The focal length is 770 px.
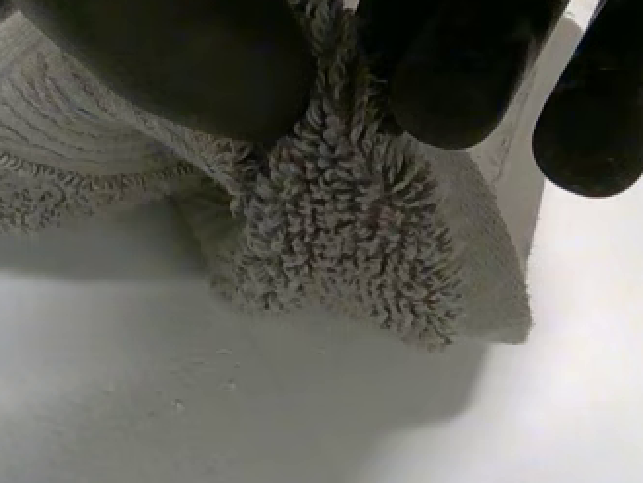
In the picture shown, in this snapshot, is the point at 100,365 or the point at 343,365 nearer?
the point at 100,365

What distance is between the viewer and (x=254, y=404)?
0.568ft

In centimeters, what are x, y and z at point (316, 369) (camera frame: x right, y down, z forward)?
(-0.1, 3.1, 18.8)

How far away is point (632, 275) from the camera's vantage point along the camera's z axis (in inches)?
11.65

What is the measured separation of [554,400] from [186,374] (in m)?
0.115

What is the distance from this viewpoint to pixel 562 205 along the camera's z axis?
0.995 feet

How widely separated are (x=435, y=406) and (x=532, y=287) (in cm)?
7.5

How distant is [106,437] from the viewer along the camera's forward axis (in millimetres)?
151

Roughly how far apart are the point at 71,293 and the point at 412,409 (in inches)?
3.45

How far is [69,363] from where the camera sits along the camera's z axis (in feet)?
0.512

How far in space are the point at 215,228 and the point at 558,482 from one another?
11.4 cm

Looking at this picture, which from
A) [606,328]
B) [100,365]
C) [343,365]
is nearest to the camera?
[100,365]

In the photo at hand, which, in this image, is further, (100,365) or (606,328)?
(606,328)

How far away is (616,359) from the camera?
0.838ft

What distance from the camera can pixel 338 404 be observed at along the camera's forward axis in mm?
185

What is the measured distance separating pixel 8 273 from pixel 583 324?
183 millimetres

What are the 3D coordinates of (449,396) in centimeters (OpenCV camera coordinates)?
(3.4, 4.1, 20.6)

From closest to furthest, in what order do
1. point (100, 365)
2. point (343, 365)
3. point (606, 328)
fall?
point (100, 365)
point (343, 365)
point (606, 328)

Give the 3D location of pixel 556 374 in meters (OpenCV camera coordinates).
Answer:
(0.072, 0.041, 0.234)

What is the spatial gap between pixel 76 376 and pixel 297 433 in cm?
5.0

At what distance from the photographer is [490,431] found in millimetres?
206

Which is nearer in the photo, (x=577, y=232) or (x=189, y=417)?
(x=189, y=417)

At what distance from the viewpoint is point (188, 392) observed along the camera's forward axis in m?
0.166
